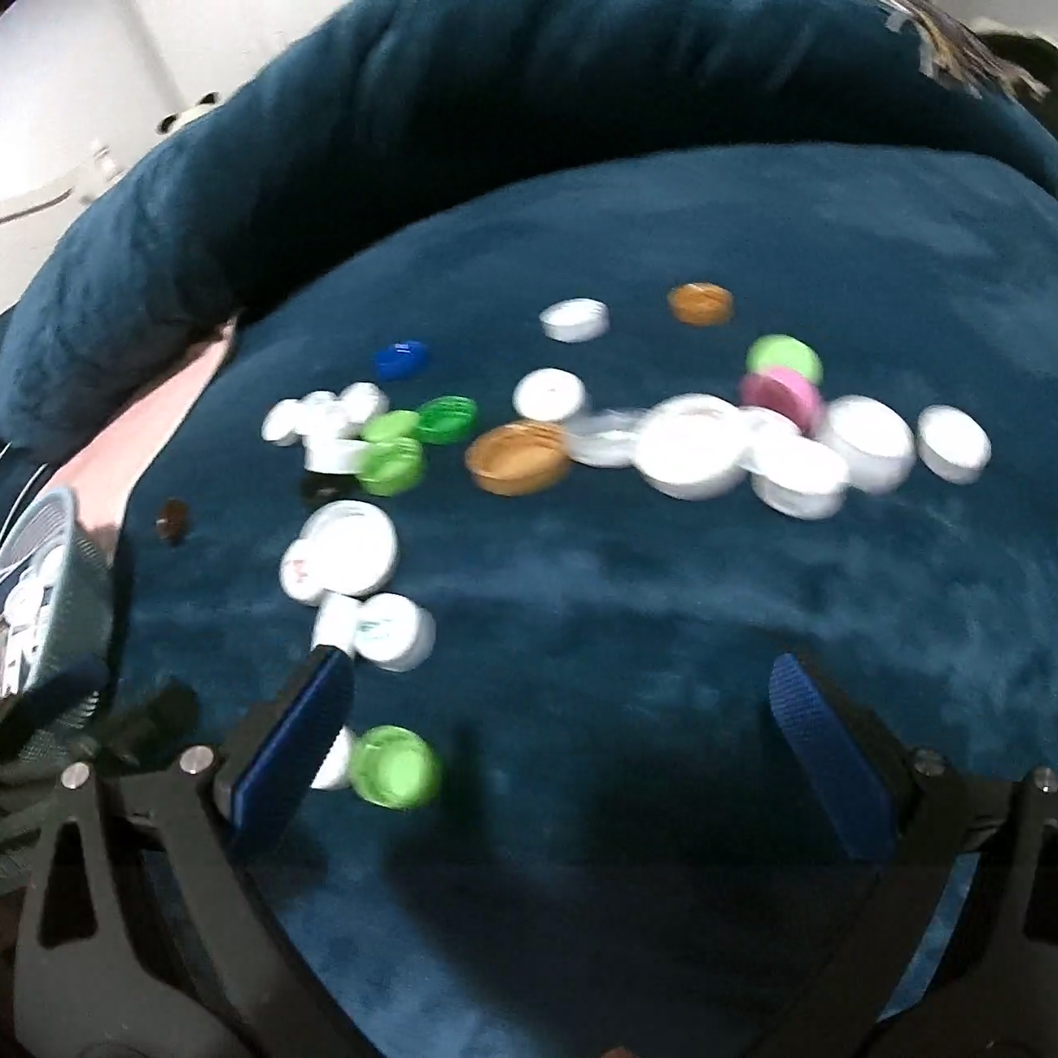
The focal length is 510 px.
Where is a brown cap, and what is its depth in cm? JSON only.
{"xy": [519, 456], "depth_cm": 20.9}
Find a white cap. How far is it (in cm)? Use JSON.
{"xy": [953, 442], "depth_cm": 15.4}
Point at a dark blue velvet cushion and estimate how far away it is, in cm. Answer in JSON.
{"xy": [401, 111], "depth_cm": 35.9}
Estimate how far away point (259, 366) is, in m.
0.41
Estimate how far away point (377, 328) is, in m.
0.36
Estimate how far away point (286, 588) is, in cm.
22.6
